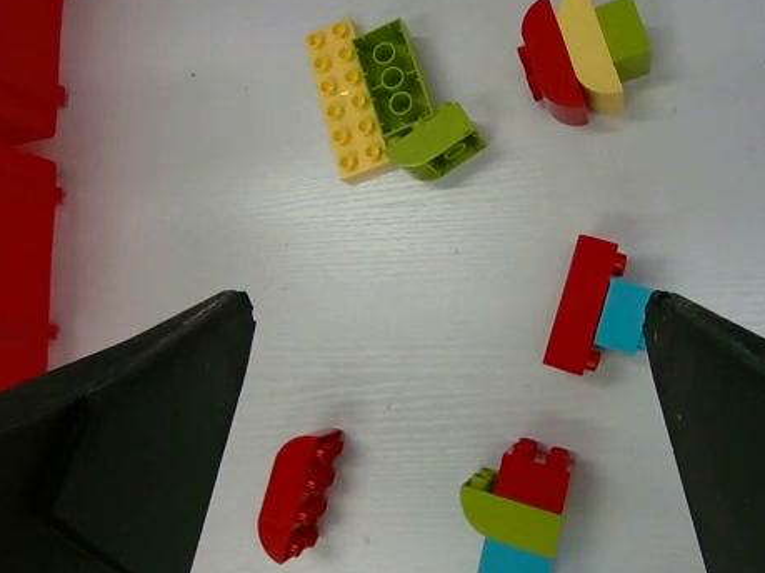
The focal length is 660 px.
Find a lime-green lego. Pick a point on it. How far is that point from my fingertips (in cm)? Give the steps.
Where the fingertips would meet: at (444, 306), depth ≈ 14.9 cm
Lime-green lego: at (619, 17), depth ≈ 32.2 cm
Forward = object depth - fingertip depth = 32.2 - 14.9 = 17.3 cm
Right of the fingertips ≈ 8.6 cm
Down from the fingertips ≈ -11.7 cm
Distance = √(forward² + right² + down²) = √(17.3² + 8.6² + (-11.7)²) = 22.6 cm
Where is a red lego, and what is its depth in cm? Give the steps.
Pixel: (304, 470)
Opposite edges: (279, 561), (314, 434)
Span in the image = √((314 - 279)² + (561 - 434)²) = 132 px
Real span ≈ 6.2 cm
Distance = focal length × real span / span in the image = 660 × 6.2 / 132 = 31.0 cm
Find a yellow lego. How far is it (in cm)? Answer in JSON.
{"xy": [355, 134], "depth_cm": 37.1}
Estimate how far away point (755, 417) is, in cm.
9.4
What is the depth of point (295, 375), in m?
0.365
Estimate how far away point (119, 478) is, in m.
0.093
